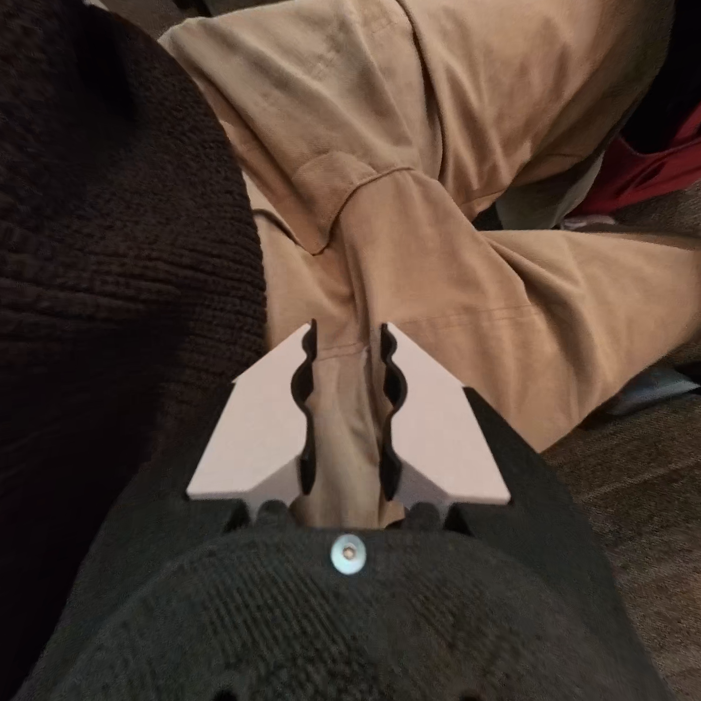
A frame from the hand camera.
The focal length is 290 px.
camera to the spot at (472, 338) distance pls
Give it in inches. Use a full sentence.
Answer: Along the camera's viewing axis, the spot at (472, 338) is 6.7 in out.
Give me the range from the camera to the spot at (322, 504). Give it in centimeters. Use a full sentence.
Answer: In camera coordinates, the spot at (322, 504) has a depth of 15.6 cm.
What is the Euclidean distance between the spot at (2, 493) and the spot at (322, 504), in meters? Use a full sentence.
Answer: A straight line from the spot at (2, 493) to the spot at (322, 504) would be 0.118 m long.
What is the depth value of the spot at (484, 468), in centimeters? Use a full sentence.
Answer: The distance between the lens and the spot at (484, 468) is 6.8 cm.
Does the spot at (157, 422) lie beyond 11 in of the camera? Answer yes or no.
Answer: No
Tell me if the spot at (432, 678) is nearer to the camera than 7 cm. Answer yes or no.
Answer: Yes
